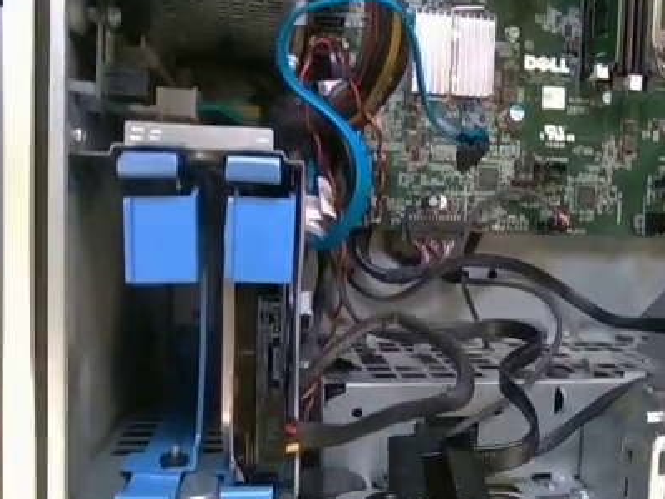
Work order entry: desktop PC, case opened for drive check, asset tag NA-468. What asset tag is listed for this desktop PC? The asset tag listed is NA-468.
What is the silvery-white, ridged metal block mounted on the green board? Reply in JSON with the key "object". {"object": "heatsink"}
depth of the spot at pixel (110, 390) 0.261 m
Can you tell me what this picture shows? It shows the inside of an open desktop computer, with a green circuit board, bundles of cables and blue drive brackets in a metal case.
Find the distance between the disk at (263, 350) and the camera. 0.214 m
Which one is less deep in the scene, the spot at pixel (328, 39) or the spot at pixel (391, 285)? the spot at pixel (328, 39)
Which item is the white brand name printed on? The green circuit board
